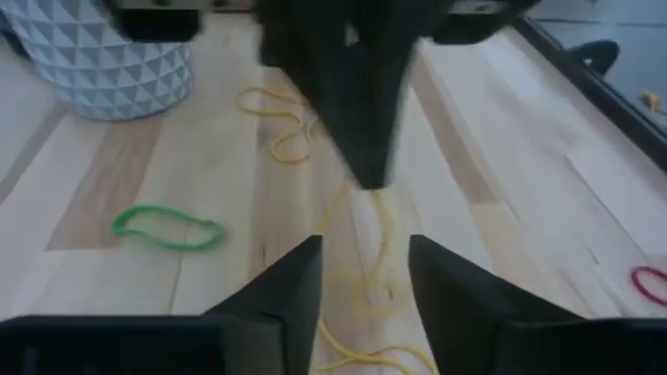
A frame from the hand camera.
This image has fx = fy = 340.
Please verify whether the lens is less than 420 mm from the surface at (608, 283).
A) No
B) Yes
B
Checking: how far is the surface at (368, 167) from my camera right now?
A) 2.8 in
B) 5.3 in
B
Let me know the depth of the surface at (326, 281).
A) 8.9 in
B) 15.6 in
A
